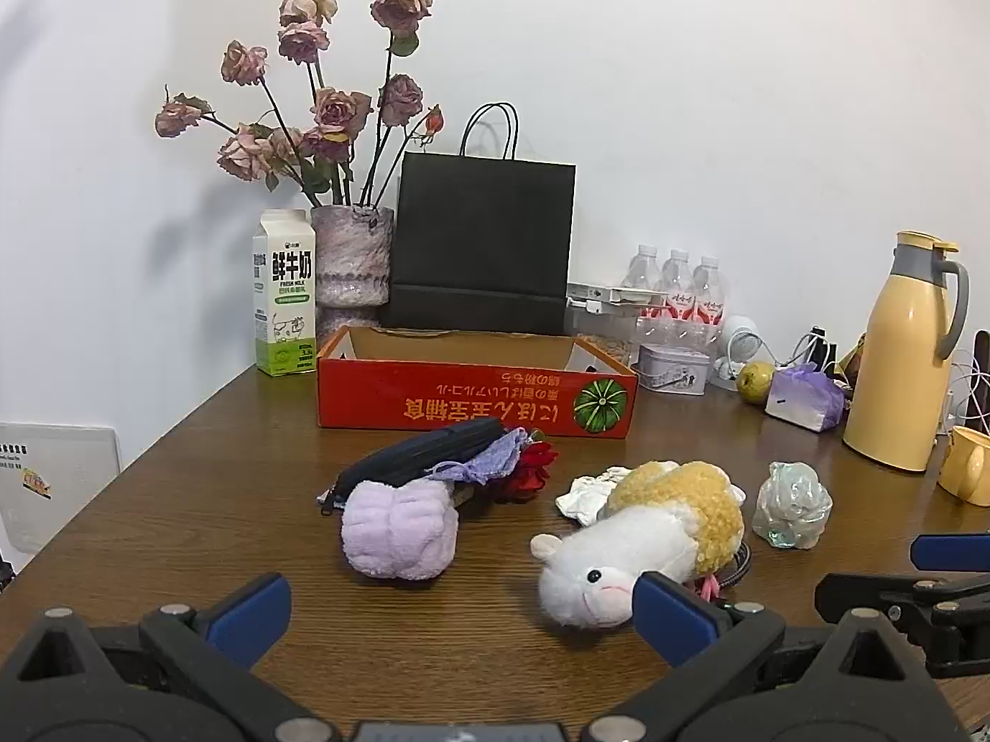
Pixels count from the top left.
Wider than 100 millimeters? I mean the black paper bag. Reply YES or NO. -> YES
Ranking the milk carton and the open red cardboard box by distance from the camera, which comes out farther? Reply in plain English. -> Given the milk carton and the open red cardboard box, the farther one from the lens is the milk carton.
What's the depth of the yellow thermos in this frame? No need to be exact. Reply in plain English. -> The camera is separated from the yellow thermos by 510 millimeters.
